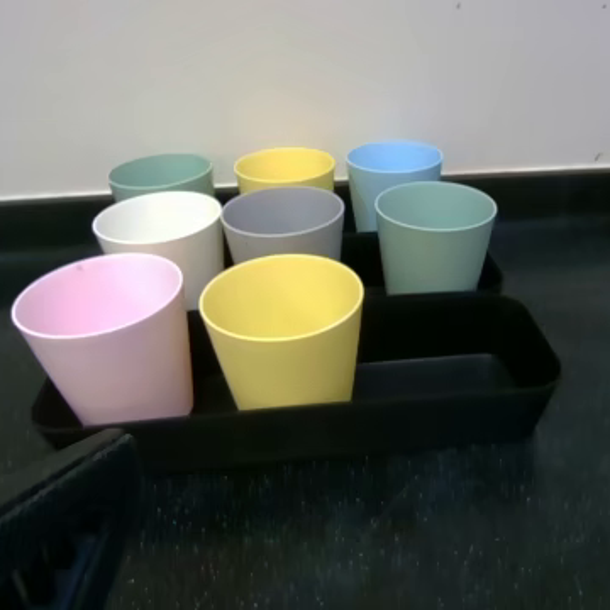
Operator: To tow the white cup near <158, 222> toward the nearer side edge of the picture, do you pull it left?
(a) no
(b) yes
Robot: b
Operator: If the column index for the white cup near <158, 222> were accidentally copied from the yellow cup near <278, 305>, would it be too large or too small, with columns numbered left to right?
(a) too large
(b) too small
Robot: a
Operator: If the camera pans right, will the black tray near <460, 365> drift toward the middle of the frame?
(a) yes
(b) no
Robot: a
